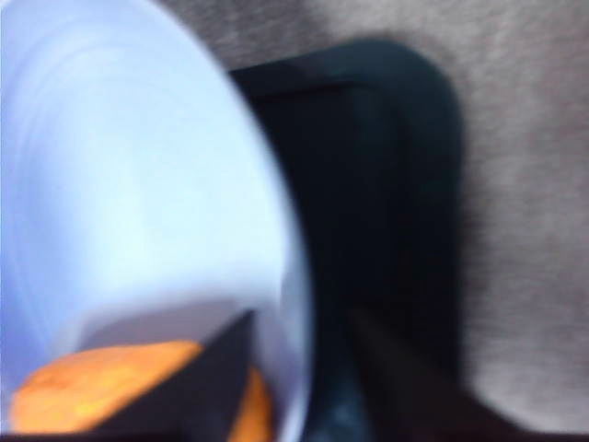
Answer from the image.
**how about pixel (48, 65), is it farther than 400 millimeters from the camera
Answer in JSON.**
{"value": false}

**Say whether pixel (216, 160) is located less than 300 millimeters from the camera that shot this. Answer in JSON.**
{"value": true}

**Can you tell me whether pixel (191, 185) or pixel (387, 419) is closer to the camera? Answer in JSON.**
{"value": "pixel (387, 419)"}

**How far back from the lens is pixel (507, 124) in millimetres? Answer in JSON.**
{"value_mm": 101}

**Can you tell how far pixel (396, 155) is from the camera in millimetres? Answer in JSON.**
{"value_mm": 111}

